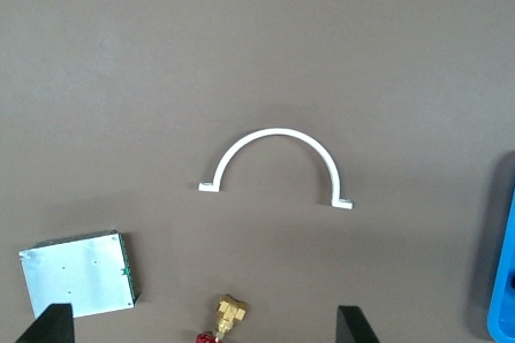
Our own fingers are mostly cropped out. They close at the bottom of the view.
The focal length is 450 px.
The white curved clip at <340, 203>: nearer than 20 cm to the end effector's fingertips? no
